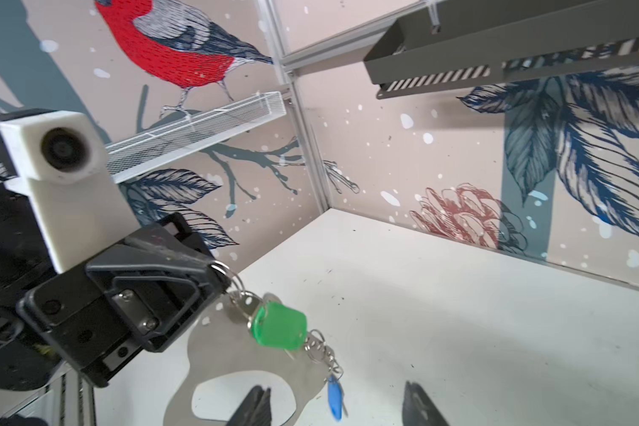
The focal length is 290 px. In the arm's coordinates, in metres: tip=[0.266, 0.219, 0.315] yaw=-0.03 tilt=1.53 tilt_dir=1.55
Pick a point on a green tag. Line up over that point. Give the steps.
Green tag: at (279, 324)
Going straight down, the gripper lands: below the image
Error right in the image ~ -0.030 m
Error up in the image ~ 0.049 m
Image right, in the arm's axes = (cos(yaw), sin(yaw)) = (cos(-0.03), sin(-0.03)) = (1.000, -0.030)
Image up, in the arm's axes = (-sin(yaw), cos(yaw)) = (0.030, 1.000)
Move = error right * image right + error up * image up = -0.030 * (1.000, -0.030) + 0.049 * (0.030, 1.000) = (-0.029, 0.050) m
Goal = tip + move = (0.266, 0.219) + (-0.029, 0.050) = (0.237, 0.269) m
Distance to move = sqrt((-0.029)**2 + 0.050**2) = 0.058 m
Lined up already (within 0.02 m)? 0.058 >= 0.02, so no
